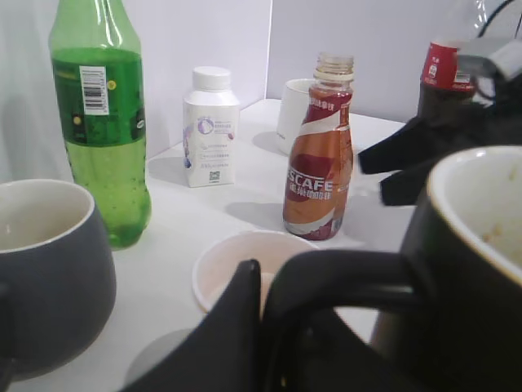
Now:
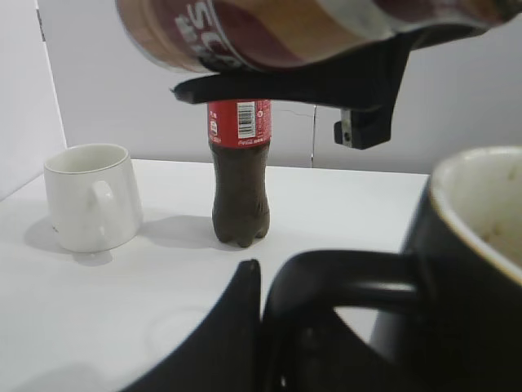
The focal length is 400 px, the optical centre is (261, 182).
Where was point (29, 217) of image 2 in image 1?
[252, 130]
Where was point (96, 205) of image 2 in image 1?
hidden
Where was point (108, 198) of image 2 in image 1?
hidden
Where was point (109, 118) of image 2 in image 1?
[306, 69]
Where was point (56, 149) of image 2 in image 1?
[260, 89]
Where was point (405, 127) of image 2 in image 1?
out of view
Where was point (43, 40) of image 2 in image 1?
out of view
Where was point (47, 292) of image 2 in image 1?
[281, 175]
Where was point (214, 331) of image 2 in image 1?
on the gripper
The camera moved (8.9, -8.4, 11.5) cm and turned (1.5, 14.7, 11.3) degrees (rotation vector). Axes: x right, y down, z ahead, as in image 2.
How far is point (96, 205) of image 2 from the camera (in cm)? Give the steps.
In image 1: hidden, so can't triangulate
Estimated depth ≈ 38.2 cm
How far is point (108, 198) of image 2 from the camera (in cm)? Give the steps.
In image 1: hidden, so can't triangulate
Estimated depth ≈ 38.3 cm
